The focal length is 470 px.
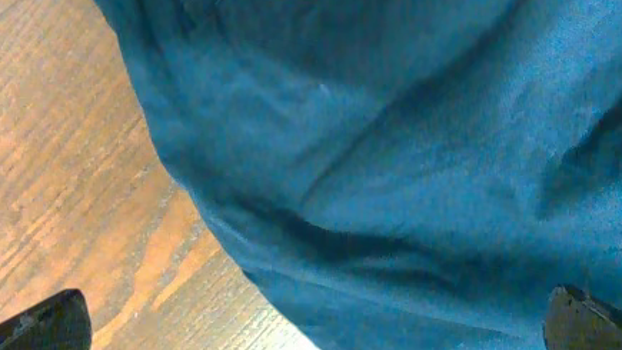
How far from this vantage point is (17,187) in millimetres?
286

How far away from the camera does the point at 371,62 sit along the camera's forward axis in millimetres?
196

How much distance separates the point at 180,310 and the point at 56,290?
0.262ft

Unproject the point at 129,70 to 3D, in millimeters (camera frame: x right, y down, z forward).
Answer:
(-96, -55, 243)

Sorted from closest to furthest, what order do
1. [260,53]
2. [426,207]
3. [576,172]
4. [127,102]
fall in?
[576,172], [426,207], [260,53], [127,102]

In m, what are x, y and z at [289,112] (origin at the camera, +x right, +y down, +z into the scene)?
(-0.010, -0.030, 0.219)

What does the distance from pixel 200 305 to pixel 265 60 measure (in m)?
0.151

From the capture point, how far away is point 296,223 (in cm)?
22.0

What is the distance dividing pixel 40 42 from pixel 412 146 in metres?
0.236

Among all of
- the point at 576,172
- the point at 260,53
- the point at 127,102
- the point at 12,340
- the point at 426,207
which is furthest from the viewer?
the point at 127,102

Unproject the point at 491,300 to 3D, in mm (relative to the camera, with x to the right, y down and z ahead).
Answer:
(75, 52, 194)

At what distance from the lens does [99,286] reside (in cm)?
28.4

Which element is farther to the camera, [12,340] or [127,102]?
[127,102]

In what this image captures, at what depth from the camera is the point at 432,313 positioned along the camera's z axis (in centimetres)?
20.2

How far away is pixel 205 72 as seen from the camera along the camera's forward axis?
0.238m

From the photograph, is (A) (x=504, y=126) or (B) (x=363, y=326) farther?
(B) (x=363, y=326)

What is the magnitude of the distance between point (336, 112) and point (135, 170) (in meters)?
0.139

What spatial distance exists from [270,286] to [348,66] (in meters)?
0.115

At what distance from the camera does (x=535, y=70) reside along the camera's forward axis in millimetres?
165

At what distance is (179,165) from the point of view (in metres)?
0.240

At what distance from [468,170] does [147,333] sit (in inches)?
8.33

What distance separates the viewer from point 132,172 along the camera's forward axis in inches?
10.97
